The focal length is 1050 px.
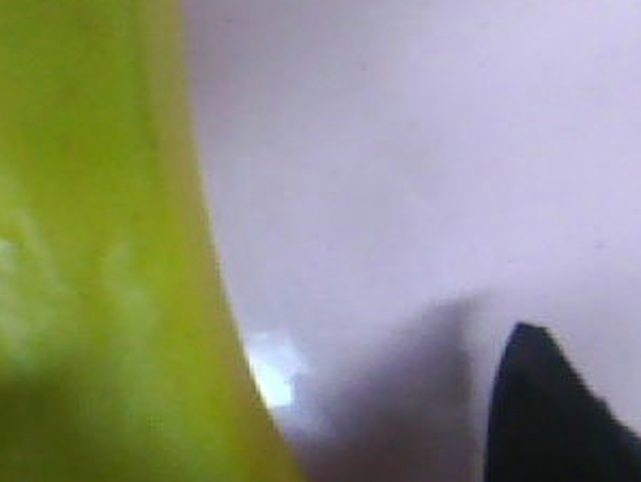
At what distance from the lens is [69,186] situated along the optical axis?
0.093m

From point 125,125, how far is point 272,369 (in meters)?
0.055

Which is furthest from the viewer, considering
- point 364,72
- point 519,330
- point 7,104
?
point 364,72

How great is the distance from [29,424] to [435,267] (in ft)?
0.231

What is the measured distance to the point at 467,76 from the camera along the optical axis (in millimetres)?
150

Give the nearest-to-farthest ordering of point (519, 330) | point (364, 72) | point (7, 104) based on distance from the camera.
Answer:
point (7, 104), point (519, 330), point (364, 72)

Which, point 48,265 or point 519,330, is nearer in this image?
point 48,265

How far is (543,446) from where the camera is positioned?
109 millimetres

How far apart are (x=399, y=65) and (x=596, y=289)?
4.2 cm

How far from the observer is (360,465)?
0.472 ft

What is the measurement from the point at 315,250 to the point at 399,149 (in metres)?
0.018

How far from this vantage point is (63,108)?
0.305 ft

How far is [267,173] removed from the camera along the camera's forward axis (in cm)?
14.3

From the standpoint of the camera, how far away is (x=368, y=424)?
0.474ft

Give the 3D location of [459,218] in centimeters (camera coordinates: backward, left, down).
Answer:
(-14.9, -1.9, -0.3)

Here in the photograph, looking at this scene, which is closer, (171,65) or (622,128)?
(171,65)

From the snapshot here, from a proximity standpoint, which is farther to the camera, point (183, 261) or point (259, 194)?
point (259, 194)

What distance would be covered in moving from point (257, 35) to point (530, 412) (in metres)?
0.062

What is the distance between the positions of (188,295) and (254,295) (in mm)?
44

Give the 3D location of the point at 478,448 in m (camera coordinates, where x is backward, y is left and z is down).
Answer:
(-0.147, -0.021, 0.028)

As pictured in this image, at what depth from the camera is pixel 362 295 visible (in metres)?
0.145

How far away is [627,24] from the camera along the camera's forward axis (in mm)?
155

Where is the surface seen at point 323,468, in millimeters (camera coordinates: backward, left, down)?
(-143, 0, 30)
